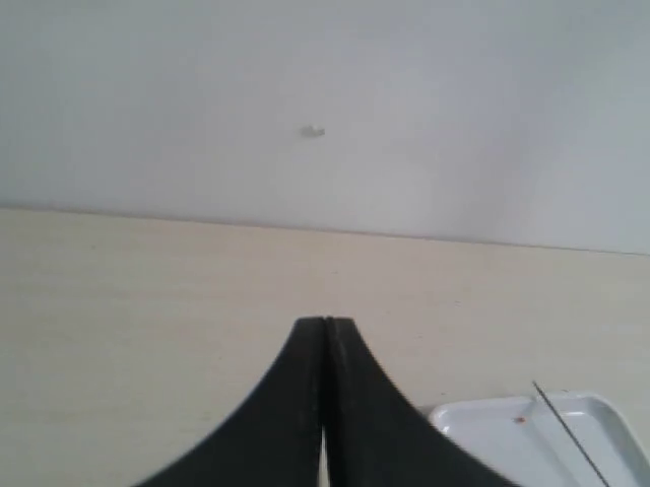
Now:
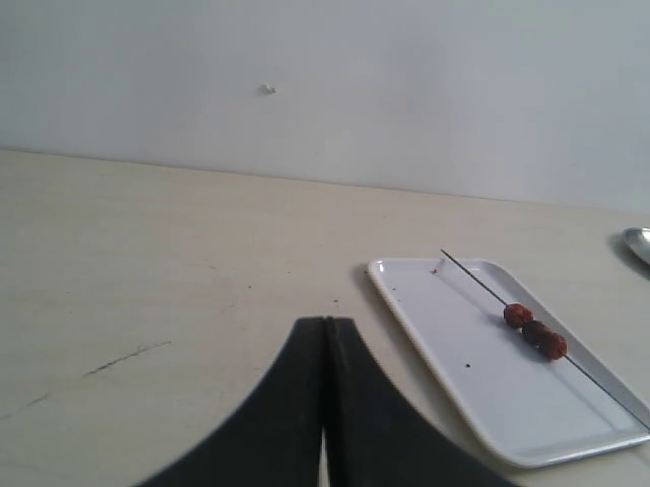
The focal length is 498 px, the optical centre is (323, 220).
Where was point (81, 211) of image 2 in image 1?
[49, 323]
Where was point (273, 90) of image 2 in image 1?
[320, 133]
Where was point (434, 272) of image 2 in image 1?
[520, 421]
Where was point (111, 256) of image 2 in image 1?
[74, 421]
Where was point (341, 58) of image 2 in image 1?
[420, 91]
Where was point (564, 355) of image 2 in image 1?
out of view
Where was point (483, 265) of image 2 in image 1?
[591, 405]
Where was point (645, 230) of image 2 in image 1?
out of view
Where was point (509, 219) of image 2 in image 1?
[624, 295]
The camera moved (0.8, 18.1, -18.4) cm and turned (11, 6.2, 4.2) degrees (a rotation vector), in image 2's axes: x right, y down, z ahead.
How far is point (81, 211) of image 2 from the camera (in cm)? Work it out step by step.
Same point in image 1: (49, 323)
Lens distortion: small
With the camera's turn undone = (49, 323) rotated by (-11, -6.2, -4.2) degrees = (-35, 465)
Parallax in y = 465 − 211 = 254 px
Pixels from centre = 465 − 220 = 245 px
Depth = (focal length × move down − pixels from centre × move ahead) ÷ parallax = (498 × 18.1 − 245 × (-18.4)) ÷ 254 = (9013.8 − (-4508)) ÷ 254 = 13521.8 ÷ 254 = 53.2 cm
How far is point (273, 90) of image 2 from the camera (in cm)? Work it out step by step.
Same point in image 1: (320, 133)
Lens distortion: small
With the camera's turn undone = (320, 133) rotated by (-11, -6.2, -4.2) degrees = (263, 232)
Parallax in y = 232 − 90 = 142 px
Pixels from centre = 232 − 220 = 12 px
Depth = (focal length × move down − pixels from centre × move ahead) ÷ parallax = (498 × 18.1 − 12 × (-18.4)) ÷ 142 = (9013.8 − (-220.8)) ÷ 142 = 9234.6 ÷ 142 = 65.0 cm
